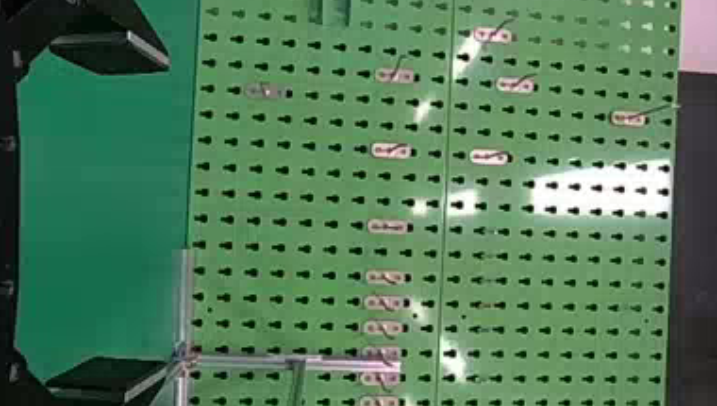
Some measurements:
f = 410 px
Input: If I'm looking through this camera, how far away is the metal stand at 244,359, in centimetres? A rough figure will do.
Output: roughly 76 cm
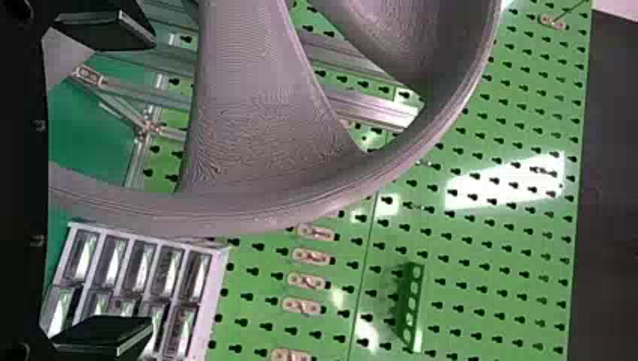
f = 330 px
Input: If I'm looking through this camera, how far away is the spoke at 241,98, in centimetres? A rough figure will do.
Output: roughly 15 cm
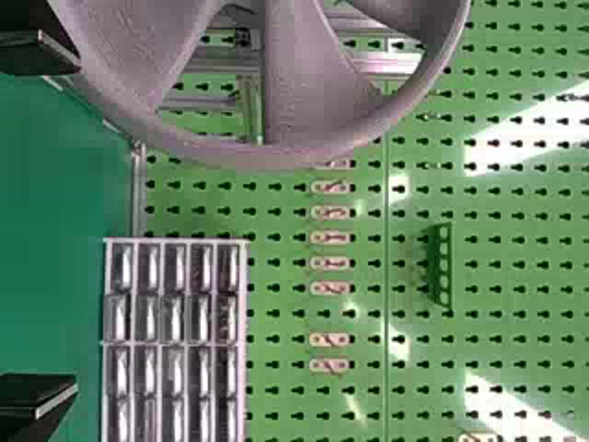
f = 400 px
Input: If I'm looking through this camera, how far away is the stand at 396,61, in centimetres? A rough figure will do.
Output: roughly 39 cm
